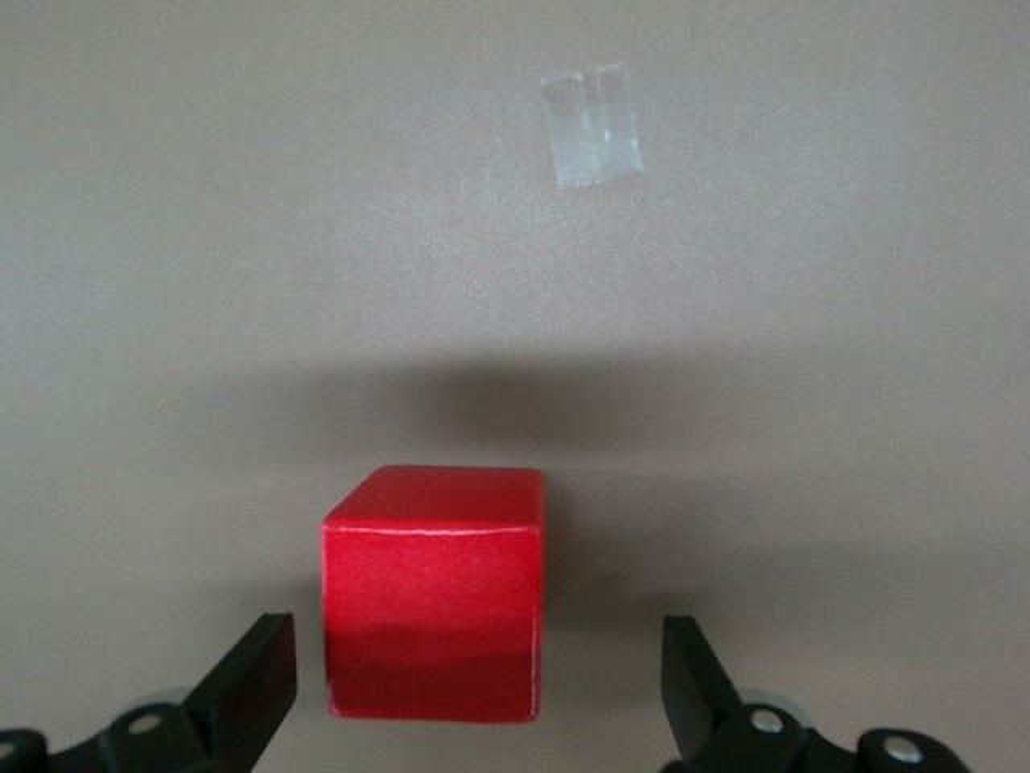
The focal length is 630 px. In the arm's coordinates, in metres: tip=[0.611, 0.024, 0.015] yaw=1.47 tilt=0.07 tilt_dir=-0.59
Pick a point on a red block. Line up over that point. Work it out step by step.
Red block: at (432, 588)
Where the gripper would land: (481, 629)
Gap right in the picture: about -0.007 m
Gap up in the picture: about 0.025 m
Picture right, in the arm's axes = (cos(yaw), sin(yaw)) = (cos(1.47), sin(1.47)) = (0.101, 0.995)
Picture up, in the arm's axes = (-sin(yaw), cos(yaw)) = (-0.995, 0.101)
Move = gap right * picture right + gap up * picture up = -0.007 * (0.101, 0.995) + 0.025 * (-0.995, 0.101) = (-0.026, -0.004) m
Target = tip + move = (0.611, 0.024) + (-0.026, -0.004) = (0.585, 0.020) m
Distance to move = sqrt((-0.026)^2 + (-0.004)^2) = 0.026 m
Lined up before moving (within 0.02 m)? 0.026 >= 0.02, so no
